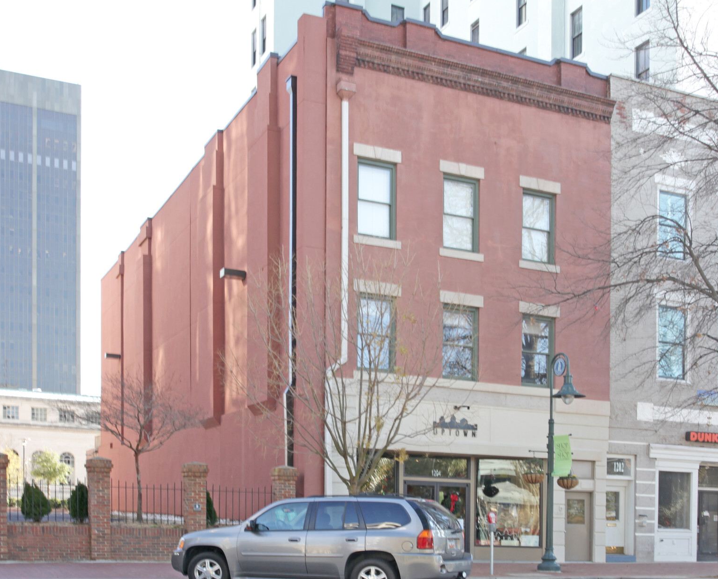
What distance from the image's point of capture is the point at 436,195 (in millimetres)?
24142

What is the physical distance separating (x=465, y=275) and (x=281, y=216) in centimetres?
478

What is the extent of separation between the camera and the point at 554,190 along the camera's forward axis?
25631mm

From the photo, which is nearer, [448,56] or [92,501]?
[92,501]

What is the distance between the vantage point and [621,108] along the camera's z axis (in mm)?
26975

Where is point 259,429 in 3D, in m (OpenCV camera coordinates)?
(-2.52, 3.53, 24.74)

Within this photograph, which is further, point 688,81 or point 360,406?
point 688,81

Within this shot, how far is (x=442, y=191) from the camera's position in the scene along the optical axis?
954 inches

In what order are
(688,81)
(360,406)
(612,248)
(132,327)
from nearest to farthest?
(360,406)
(612,248)
(688,81)
(132,327)

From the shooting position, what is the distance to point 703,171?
68.4 ft

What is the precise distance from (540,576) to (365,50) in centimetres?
1268

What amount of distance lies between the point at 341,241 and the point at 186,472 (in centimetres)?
626

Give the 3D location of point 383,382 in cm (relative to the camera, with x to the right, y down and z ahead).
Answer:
(54, 203, 2141)

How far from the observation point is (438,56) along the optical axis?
24.7 m

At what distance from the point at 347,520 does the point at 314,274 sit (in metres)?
8.98

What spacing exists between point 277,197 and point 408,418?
6579mm

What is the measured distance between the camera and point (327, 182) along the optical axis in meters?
22.9

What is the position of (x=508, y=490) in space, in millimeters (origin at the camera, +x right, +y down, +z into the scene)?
(3731, 5007, 24256)

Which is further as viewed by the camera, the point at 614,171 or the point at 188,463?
the point at 614,171

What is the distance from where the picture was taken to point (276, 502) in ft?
48.3

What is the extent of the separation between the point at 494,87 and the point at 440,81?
1.55 metres

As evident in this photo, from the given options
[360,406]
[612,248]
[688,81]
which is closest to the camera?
[360,406]

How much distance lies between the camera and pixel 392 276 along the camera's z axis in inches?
872
